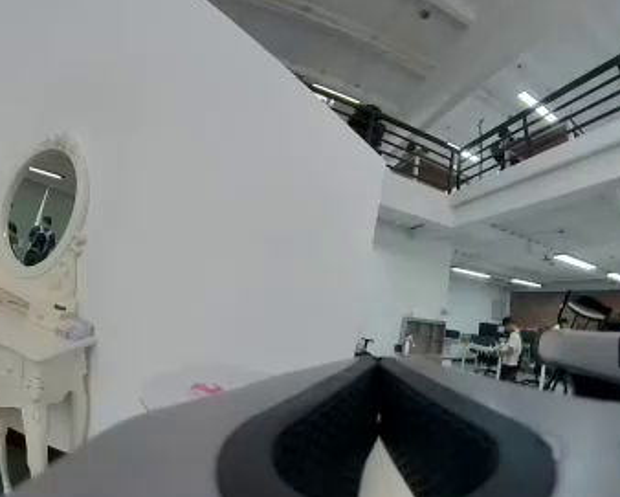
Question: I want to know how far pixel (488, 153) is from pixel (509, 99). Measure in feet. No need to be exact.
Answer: ~7ft.

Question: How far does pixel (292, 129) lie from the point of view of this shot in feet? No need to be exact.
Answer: ~5ft.

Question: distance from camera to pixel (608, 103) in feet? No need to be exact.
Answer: ~6ft.

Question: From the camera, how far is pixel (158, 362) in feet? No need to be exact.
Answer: ~4ft.

